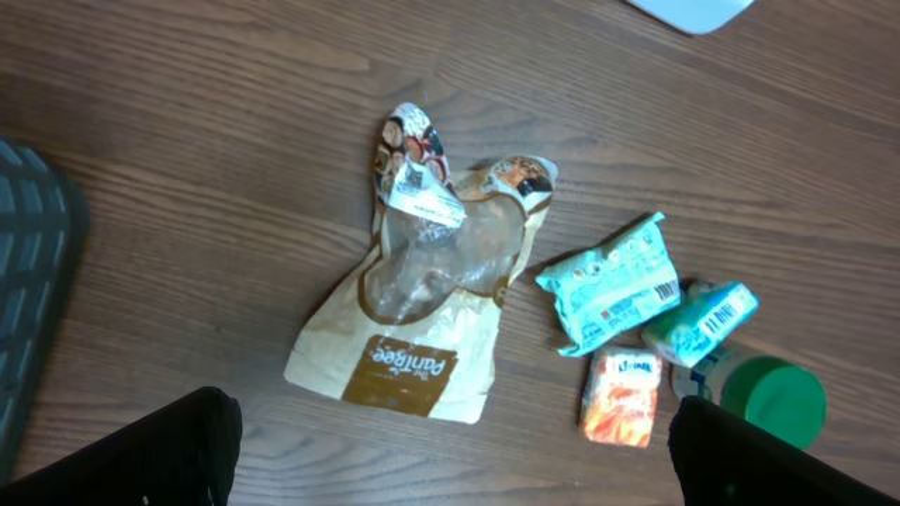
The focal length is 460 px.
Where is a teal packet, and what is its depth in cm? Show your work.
Location: (611, 283)
Edge pixels: (594, 249), (633, 326)
Size in pixels = sqrt((633 - 594)**2 + (326 - 249)**2) = 86 px
Real size ~ 6.9 cm
Distance = focal length * real size / size in pixels = 460 * 6.9 / 86 = 36.9 cm
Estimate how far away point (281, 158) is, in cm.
32.9
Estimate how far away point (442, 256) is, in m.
0.31
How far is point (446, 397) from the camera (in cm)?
34.6
